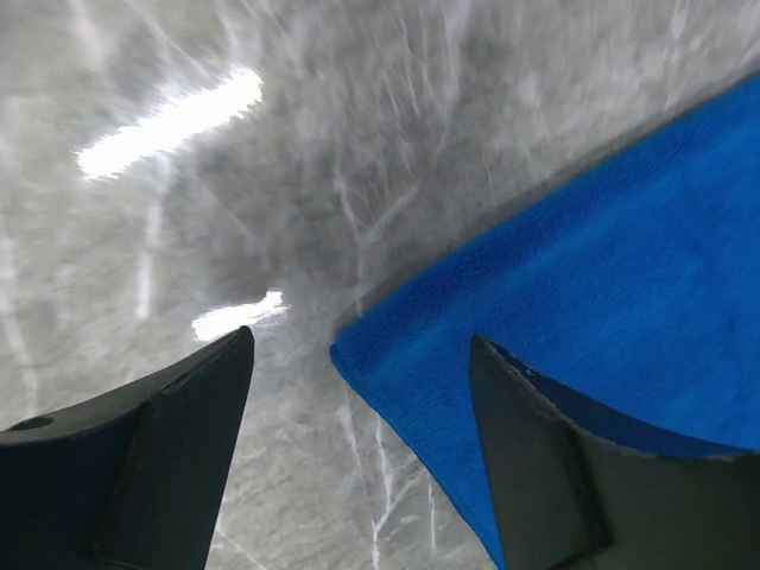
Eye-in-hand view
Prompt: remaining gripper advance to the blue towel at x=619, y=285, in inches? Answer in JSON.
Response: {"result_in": 1.5}

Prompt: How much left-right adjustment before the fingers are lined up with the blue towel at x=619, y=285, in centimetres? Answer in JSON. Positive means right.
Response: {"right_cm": 10.1}

